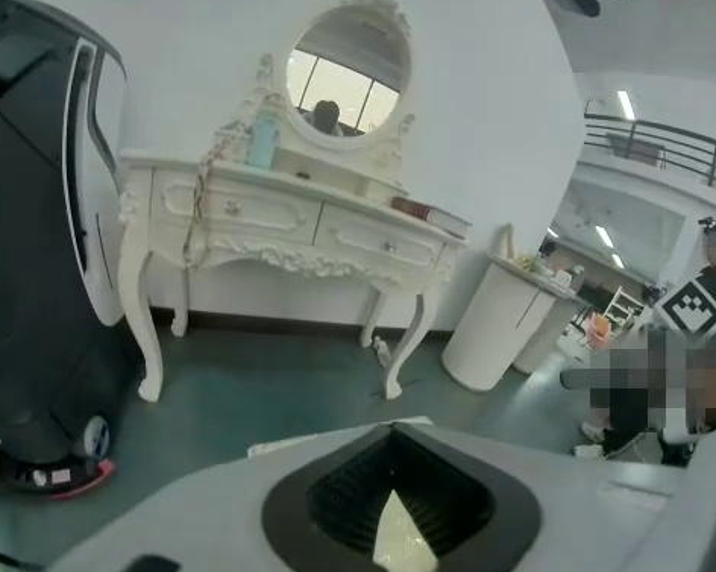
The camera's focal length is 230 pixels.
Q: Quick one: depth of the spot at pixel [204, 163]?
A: Approximately 0.406 meters.
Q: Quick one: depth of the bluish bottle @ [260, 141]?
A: Approximately 0.566 meters.
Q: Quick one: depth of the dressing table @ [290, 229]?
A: Approximately 0.563 meters.
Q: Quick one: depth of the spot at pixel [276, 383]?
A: Approximately 0.876 meters.
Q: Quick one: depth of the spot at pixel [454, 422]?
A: Approximately 0.910 meters.
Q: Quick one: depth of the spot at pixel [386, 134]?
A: Approximately 0.860 meters.
